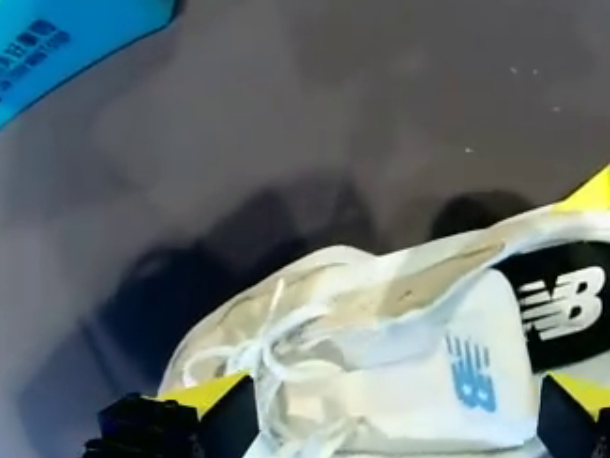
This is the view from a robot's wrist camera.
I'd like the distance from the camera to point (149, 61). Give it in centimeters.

30.1cm.

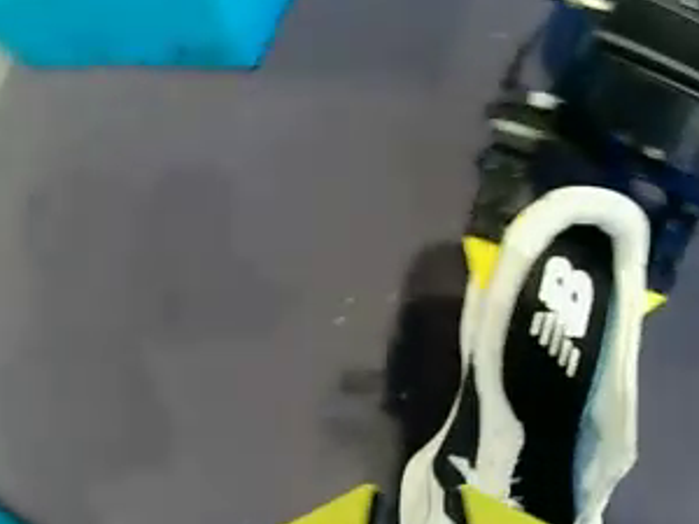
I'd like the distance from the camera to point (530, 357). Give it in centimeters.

24.9cm.

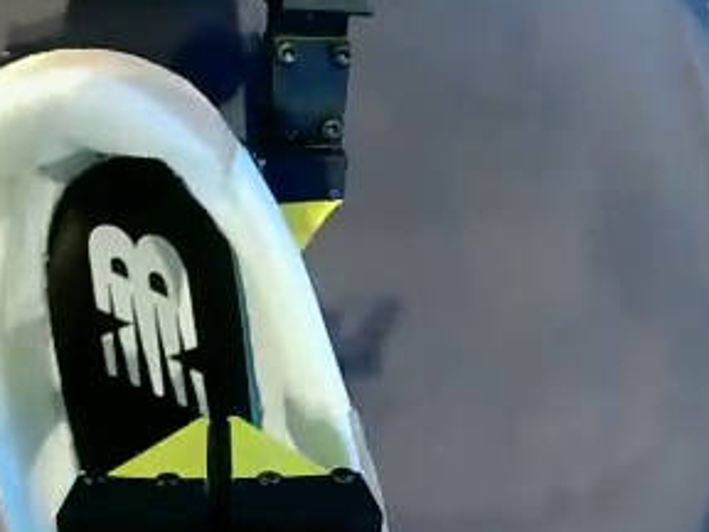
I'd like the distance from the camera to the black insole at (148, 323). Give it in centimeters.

14.1cm.

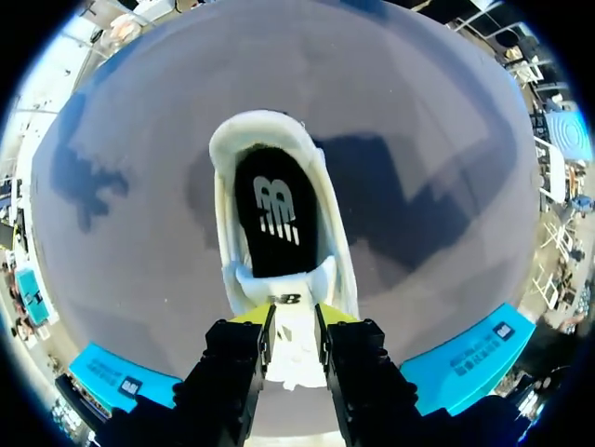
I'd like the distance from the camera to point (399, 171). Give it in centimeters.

19.0cm.

